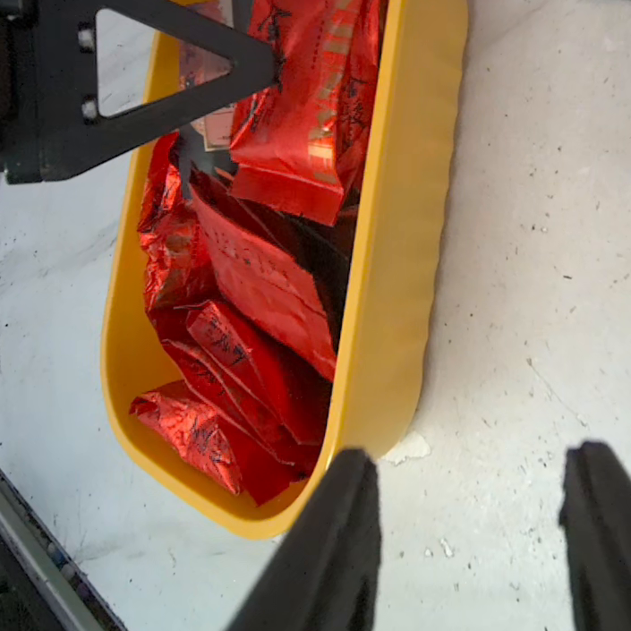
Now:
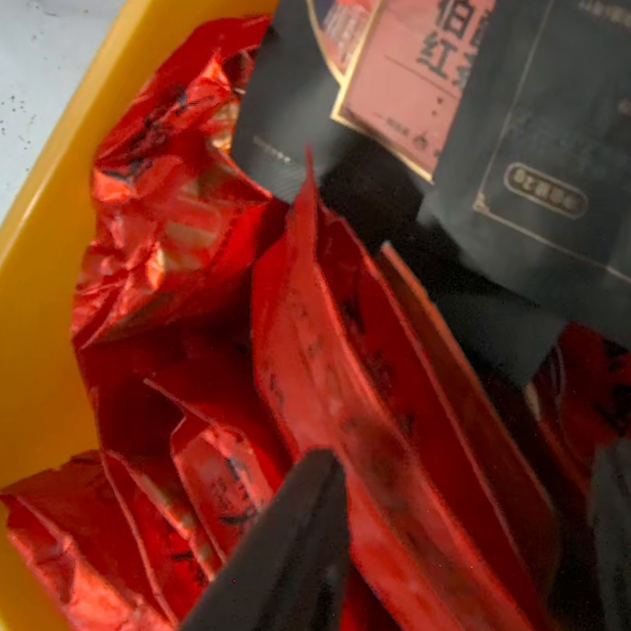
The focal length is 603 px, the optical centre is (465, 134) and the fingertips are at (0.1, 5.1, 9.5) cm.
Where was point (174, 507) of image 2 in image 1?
[191, 348]
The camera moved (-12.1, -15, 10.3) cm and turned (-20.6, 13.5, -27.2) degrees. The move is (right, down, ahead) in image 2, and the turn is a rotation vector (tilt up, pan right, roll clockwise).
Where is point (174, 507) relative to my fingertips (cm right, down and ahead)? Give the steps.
In image 1: (191, 348)
Lens distortion: small
Without the rotation = (191, 348) rotated by (20.6, -13.5, 27.2) degrees = (-20, -58)
Disparity in y = -58 - 507 = -565 px
Pixels from centre = -58 - 134 = -192 px
Depth = (focal length * move down - pixels from centre * move ahead) / disparity = (603 * (-15) - (-192) * 10.3) / (-565) = (-9045 - (-1977.6)) / (-565) = -7067.4 / (-565) = 12.5 cm
Right of the camera ~ -6.1 cm
Down from the camera ~ 7.2 cm
From the fingertips = (right, down, depth) - fingertips = (-6.1, 7.2, 12.5) - (0.1, 5.1, 9.5) = (-6.2, 2.1, 3.0) cm
Between the fingers? no
